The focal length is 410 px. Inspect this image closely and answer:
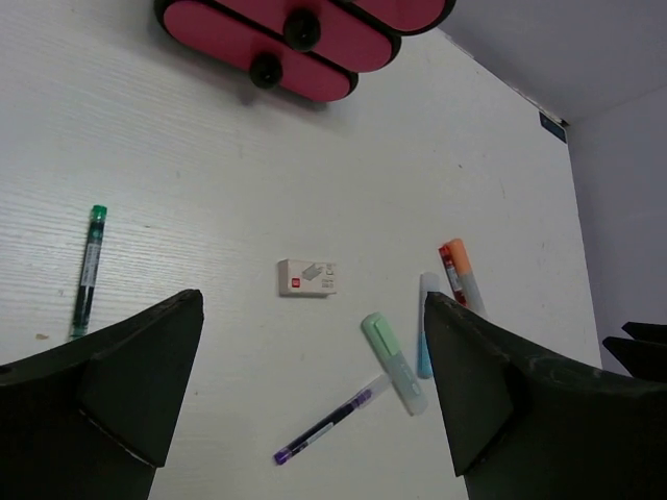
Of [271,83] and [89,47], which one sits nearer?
[89,47]

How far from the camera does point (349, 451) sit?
380 mm

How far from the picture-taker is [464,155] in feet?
1.967

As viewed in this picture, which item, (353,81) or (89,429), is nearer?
(89,429)

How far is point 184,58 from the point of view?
360mm

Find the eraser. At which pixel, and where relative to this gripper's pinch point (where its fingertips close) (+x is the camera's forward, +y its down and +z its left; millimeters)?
(307, 278), offset (223, 6, 11)

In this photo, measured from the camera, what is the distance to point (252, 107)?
0.393 m

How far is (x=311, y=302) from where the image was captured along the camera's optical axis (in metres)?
0.388

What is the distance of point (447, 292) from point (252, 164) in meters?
0.290

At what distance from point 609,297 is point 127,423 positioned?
0.911 m

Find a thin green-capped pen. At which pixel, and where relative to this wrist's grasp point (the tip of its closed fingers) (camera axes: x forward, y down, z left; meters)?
[88,270], offset (0.129, -0.006, 0.158)

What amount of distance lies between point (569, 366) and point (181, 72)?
373 millimetres

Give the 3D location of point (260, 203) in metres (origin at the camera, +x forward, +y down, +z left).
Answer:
(0.376, -0.046, 0.060)

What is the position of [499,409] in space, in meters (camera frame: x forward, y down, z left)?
(0.084, 0.032, -0.036)

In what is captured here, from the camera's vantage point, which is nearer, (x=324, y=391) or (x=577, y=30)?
(x=324, y=391)

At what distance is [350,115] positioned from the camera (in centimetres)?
47.2

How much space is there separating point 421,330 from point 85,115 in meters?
0.385

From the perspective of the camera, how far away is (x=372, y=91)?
19.87 inches

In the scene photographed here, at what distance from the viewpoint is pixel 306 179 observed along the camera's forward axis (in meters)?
0.415
